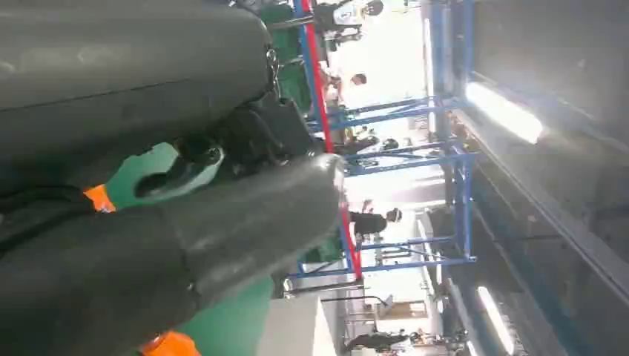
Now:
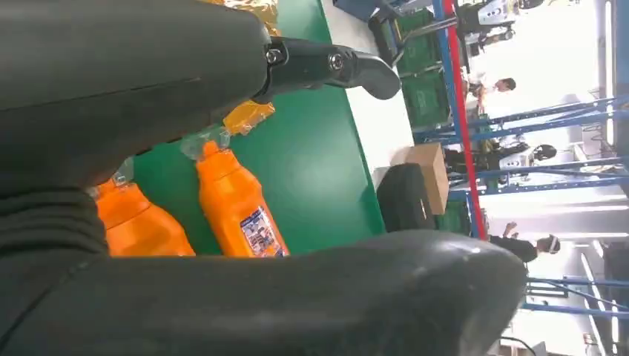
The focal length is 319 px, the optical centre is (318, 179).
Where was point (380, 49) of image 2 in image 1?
hidden
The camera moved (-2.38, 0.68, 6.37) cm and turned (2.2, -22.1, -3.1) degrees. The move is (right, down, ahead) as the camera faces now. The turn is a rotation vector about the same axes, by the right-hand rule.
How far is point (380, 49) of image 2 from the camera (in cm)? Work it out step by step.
Same point in image 1: hidden, so can't triangulate
Depth by eye ~ 107.8 cm
